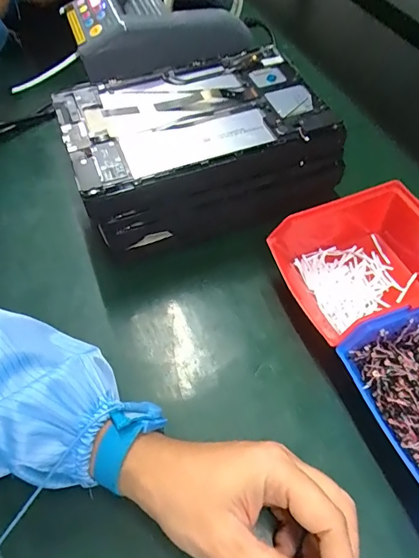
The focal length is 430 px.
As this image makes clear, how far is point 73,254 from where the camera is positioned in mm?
447

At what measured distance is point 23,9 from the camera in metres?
0.501

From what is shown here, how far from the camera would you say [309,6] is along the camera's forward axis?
1363mm

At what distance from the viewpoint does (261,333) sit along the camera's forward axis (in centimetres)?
37.8

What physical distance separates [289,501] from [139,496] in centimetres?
8.9

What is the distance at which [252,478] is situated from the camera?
238 mm

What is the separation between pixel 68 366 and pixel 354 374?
0.205 metres

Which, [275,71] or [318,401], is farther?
[275,71]

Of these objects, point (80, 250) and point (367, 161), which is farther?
point (367, 161)

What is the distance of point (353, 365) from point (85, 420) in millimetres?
194

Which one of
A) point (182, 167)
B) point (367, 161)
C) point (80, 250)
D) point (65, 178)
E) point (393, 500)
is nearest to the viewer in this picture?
point (393, 500)

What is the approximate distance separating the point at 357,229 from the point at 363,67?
53.63 inches

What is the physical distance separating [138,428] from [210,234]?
0.208m

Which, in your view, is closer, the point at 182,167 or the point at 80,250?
the point at 182,167

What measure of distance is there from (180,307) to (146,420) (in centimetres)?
13.1

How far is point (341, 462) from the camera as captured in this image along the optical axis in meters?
0.319

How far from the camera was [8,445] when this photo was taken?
0.851ft

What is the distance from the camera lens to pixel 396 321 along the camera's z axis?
31.8cm

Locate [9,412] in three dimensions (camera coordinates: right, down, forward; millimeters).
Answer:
(-122, 81, 262)

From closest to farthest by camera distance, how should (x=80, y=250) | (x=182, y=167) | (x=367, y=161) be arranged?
(x=182, y=167) → (x=80, y=250) → (x=367, y=161)

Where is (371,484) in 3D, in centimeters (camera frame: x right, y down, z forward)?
(11.8, 15.0, 31.3)

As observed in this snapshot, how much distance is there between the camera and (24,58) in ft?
2.028

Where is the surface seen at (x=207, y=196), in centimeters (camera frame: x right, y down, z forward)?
(-0.2, -7.5, 38.7)
